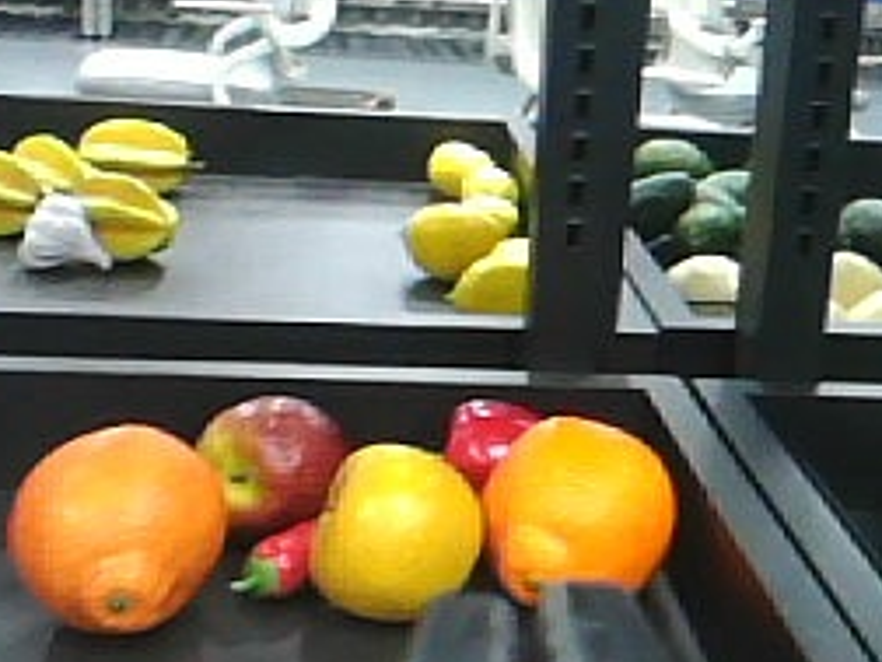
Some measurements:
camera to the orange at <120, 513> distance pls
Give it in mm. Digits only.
747
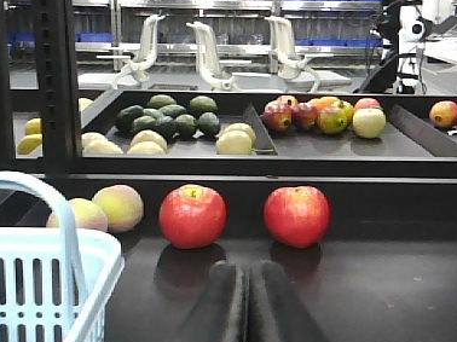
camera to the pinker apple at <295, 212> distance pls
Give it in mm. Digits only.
846
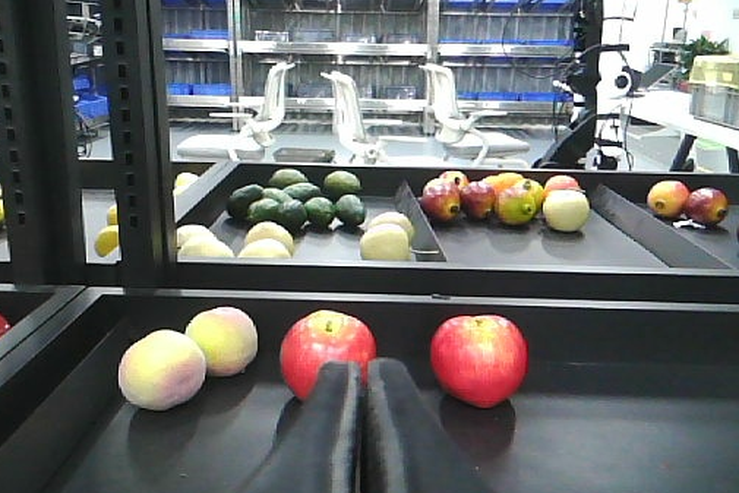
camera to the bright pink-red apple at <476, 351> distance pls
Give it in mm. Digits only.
702
